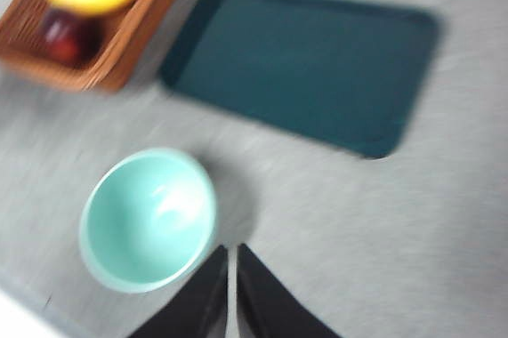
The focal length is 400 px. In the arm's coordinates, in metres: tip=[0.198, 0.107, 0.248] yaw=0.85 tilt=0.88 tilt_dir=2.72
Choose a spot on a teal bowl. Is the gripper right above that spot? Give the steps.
Teal bowl: at (149, 213)
Spot straight below the gripper: (325, 321)
Error right in the picture ≈ -0.157 m
Error up in the picture ≈ 0.099 m
Picture right, in the arm's axes = (cos(yaw), sin(yaw)) = (cos(0.85), sin(0.85)) = (0.660, 0.751)
Picture up, in the arm's axes = (-sin(yaw), cos(yaw)) = (-0.751, 0.660)
Move = error right × picture right + error up × picture up = -0.157 × (0.660, 0.751) + 0.099 × (-0.751, 0.660) = (-0.178, -0.053) m
Goal = tip + move = (0.198, 0.107) + (-0.178, -0.053) = (0.020, 0.054) m
Distance to move = √((-0.178)² + (-0.053)²) = 0.186 m
Lined up (within 0.02 m)? 0.186 ≥ 0.02, so no
